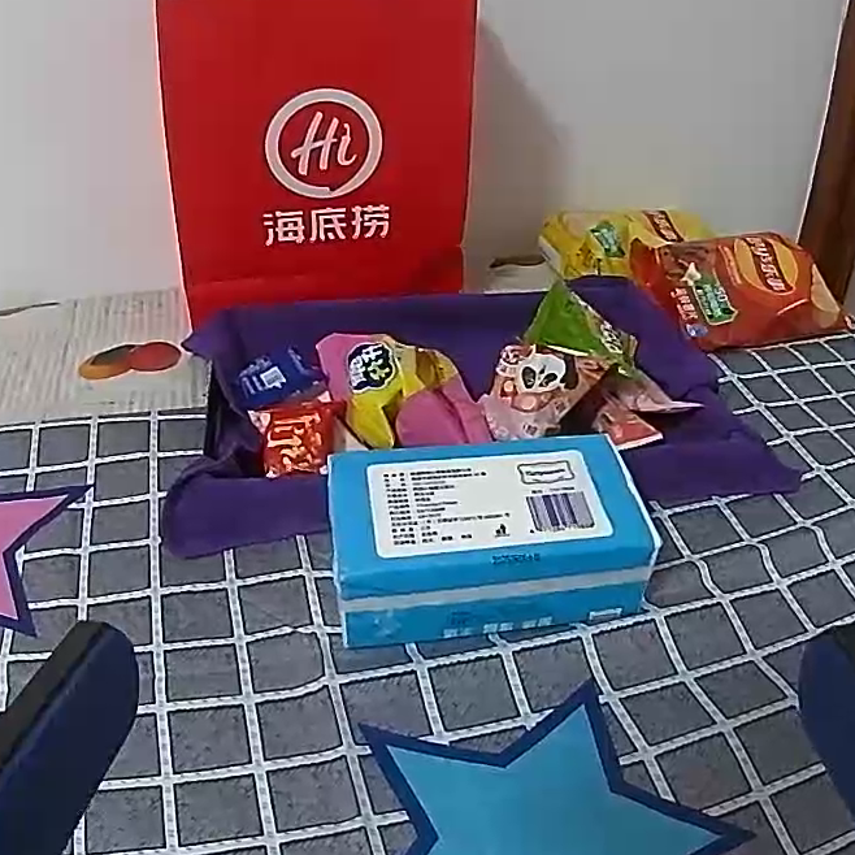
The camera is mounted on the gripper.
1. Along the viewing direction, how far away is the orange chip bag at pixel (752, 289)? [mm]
640 mm from the camera.
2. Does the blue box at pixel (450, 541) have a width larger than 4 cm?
Yes.
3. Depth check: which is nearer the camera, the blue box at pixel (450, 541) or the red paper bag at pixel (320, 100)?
The blue box.
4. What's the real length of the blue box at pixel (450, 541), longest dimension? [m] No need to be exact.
0.15 m or so.
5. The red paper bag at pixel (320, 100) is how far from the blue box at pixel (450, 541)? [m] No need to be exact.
approx 0.33 m
